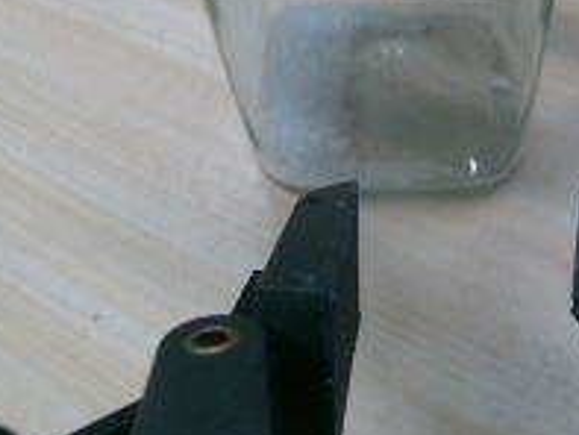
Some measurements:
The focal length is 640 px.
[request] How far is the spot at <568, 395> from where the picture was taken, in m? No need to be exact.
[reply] 0.13
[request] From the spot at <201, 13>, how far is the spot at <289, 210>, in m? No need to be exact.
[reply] 0.09
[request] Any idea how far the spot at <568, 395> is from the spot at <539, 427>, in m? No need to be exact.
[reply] 0.01
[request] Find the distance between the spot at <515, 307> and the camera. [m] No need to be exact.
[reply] 0.14
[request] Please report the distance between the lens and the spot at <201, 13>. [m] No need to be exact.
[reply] 0.22
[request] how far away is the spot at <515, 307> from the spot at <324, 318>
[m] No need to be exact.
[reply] 0.09
